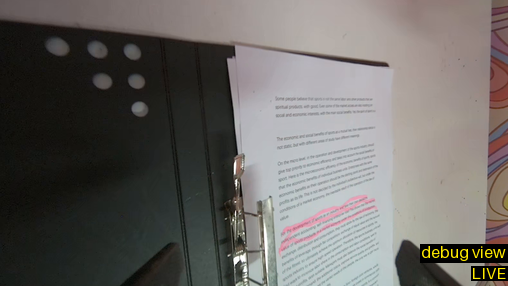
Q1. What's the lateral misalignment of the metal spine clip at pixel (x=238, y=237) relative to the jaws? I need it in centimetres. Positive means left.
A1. +3.3

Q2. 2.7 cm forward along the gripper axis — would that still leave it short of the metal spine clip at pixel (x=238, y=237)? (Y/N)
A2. Y

